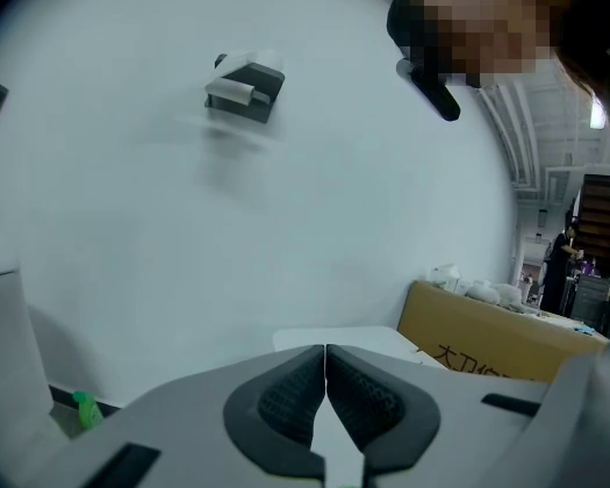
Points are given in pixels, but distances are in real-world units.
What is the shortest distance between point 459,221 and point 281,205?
1.072m

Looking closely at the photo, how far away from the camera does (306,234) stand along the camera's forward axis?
524mm

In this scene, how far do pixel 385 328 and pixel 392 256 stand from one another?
11.52 inches

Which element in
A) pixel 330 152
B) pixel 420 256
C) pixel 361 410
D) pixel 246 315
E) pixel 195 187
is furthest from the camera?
pixel 420 256

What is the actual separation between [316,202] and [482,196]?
148.3 centimetres

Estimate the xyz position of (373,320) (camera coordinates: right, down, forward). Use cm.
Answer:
(28.3, 31.8, 65.3)

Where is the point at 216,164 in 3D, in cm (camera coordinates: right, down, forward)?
(-23.2, -20.9, 42.7)

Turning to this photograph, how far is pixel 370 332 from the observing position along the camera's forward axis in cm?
45.9

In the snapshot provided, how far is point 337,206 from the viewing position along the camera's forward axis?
0.552 m

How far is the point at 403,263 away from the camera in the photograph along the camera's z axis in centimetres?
68.5

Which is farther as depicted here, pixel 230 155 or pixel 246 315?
pixel 246 315

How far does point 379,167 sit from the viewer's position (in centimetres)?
59.9

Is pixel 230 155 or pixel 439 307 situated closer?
pixel 230 155

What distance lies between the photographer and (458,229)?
84.6 centimetres

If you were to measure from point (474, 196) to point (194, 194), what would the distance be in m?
1.594

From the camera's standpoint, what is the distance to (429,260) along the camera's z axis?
75.2 centimetres

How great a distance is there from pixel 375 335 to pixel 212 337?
0.484 metres

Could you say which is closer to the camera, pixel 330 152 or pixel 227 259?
pixel 227 259

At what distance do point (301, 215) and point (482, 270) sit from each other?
1.728 metres

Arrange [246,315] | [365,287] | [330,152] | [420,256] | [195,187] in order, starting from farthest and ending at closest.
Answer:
[420,256]
[365,287]
[330,152]
[246,315]
[195,187]

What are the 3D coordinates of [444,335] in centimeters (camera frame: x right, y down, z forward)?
(53.0, 34.5, 49.4)

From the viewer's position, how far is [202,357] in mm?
436

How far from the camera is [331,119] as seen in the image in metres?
0.521
